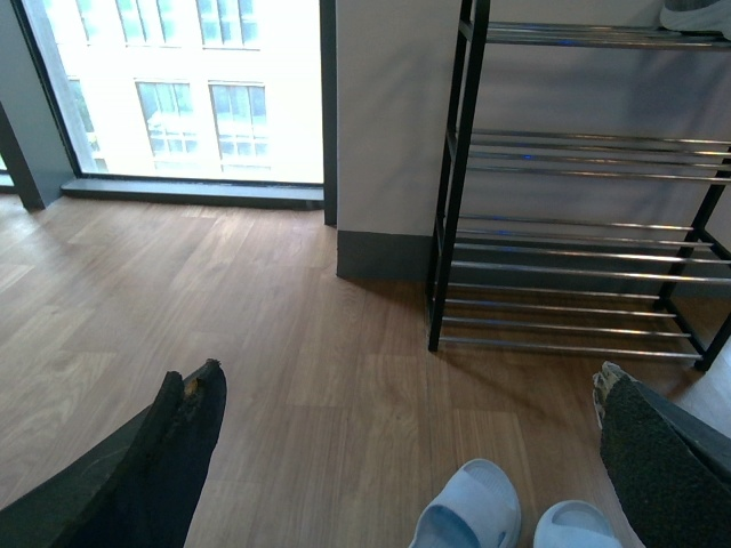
Q1. hey which is further back, the surface at (643, 313) or the surface at (213, 241)
Reply in plain English.
A1. The surface at (213, 241), by depth.

Q2. How far away from the viewer does the surface at (200, 156) sit? Reply in plain English.
A2. Its depth is about 57 inches.

Q3. How far off is the surface at (87, 369) from whoever took this picture? Reply in plain English.
A3. The surface at (87, 369) sits about 31 inches away.

Q4. Which is at a greater distance from the camera, the surface at (668, 27) or the surface at (206, 186)? Reply in plain English.
A4. Farther: the surface at (206, 186)

Q5. Camera distance of the surface at (529, 433)? Reply in plain English.
A5. Roughly 27 inches from the viewpoint.

